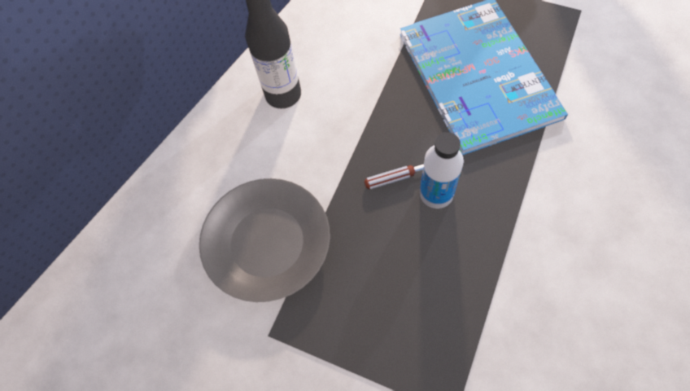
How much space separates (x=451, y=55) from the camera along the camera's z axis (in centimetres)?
85.0

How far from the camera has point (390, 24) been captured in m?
0.91

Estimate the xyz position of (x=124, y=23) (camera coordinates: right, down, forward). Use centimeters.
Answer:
(-36.5, -28.5, 89.0)

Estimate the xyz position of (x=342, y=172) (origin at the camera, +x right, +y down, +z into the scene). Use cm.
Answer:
(-0.4, -3.4, 79.3)

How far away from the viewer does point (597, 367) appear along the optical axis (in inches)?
25.90

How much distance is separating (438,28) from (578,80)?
234mm

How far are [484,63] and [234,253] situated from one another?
479 millimetres

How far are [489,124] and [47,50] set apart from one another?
0.66 meters

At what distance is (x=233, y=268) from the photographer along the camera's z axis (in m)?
0.73

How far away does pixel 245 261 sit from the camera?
73.6cm

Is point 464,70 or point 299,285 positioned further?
point 464,70

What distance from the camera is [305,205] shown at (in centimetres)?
75.4

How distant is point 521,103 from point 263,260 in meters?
0.44

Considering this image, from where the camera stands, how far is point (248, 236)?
0.75 metres

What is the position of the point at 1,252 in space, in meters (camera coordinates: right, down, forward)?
(-0.582, 0.097, 0.909)

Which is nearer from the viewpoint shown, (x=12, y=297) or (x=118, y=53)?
(x=118, y=53)

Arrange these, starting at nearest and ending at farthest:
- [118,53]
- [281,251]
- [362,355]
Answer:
[362,355]
[281,251]
[118,53]

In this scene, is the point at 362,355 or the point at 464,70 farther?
the point at 464,70

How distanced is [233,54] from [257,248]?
1.982ft

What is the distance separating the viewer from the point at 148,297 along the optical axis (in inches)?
28.69

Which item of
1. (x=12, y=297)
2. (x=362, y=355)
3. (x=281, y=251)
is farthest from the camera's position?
(x=12, y=297)

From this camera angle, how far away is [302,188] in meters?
0.76

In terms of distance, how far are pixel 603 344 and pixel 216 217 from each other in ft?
1.74
